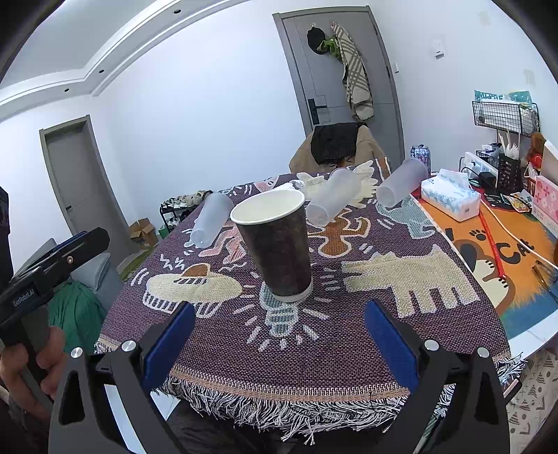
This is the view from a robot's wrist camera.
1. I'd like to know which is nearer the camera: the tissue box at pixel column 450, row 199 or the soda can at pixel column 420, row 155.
The tissue box, it seems.
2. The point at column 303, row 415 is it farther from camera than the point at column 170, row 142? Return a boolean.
false
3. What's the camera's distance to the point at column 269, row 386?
Depth: 186 mm.
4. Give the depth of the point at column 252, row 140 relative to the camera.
Depth: 1813 mm.
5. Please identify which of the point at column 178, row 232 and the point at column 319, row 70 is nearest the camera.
The point at column 178, row 232, it seems.
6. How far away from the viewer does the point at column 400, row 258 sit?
The depth is 293 mm.
